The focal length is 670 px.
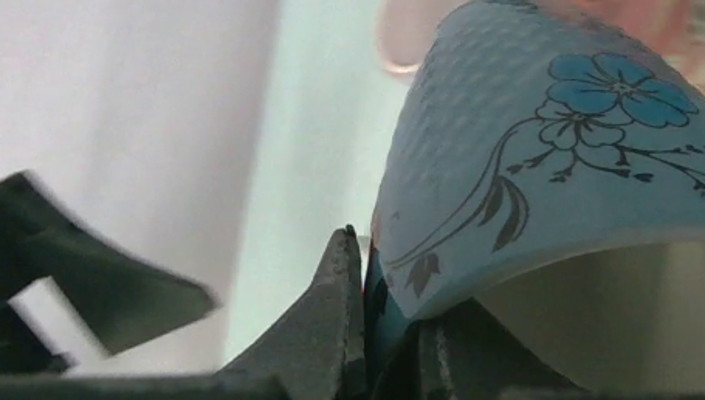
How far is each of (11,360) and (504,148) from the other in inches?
11.19

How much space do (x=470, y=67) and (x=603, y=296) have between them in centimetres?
6.4

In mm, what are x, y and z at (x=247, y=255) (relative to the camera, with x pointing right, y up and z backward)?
(-135, -71, -886)

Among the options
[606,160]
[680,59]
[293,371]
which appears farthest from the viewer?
[680,59]

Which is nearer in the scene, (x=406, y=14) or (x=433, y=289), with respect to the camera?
(x=433, y=289)

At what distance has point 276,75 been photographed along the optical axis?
2.925 feet

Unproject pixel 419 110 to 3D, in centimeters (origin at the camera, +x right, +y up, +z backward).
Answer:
(1.4, 1.8, -13.5)

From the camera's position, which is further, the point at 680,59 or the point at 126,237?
the point at 126,237

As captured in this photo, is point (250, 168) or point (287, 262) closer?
point (287, 262)

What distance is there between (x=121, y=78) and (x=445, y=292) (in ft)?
2.77

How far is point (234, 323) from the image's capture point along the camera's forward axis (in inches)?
34.89

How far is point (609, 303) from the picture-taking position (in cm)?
15.3

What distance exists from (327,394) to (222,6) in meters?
0.93

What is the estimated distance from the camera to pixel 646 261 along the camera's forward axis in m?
0.15

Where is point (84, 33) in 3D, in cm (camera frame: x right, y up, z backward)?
(-32.6, 20.4, -83.1)

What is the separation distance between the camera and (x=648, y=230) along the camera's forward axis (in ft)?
0.29

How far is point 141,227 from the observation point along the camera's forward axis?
897 millimetres

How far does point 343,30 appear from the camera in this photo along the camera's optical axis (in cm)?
78.3

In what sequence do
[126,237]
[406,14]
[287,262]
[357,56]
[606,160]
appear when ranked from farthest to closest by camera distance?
[126,237] → [287,262] → [357,56] → [406,14] → [606,160]

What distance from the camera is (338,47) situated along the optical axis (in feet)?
2.57

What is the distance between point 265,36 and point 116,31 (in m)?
0.21

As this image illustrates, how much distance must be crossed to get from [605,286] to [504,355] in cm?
8.2

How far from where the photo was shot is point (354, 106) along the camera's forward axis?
74.3 cm
